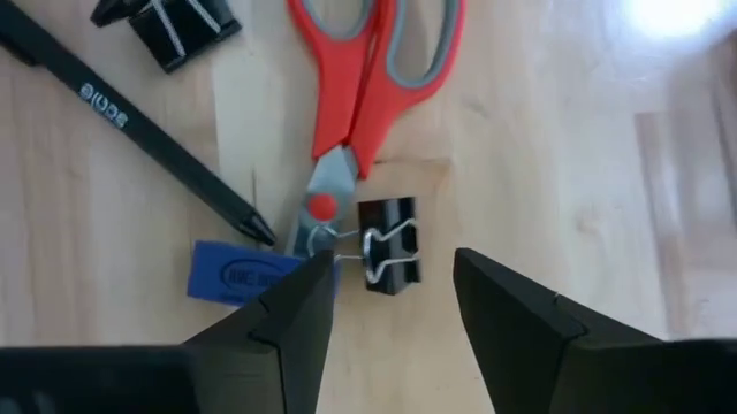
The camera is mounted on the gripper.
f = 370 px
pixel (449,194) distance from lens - 15 cm
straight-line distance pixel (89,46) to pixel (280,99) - 7 cm
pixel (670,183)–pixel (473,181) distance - 9 cm
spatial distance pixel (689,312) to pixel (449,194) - 12 cm
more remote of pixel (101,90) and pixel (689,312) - Pixel (689,312)
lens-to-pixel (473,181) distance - 15 cm
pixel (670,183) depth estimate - 17 cm
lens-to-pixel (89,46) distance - 13 cm
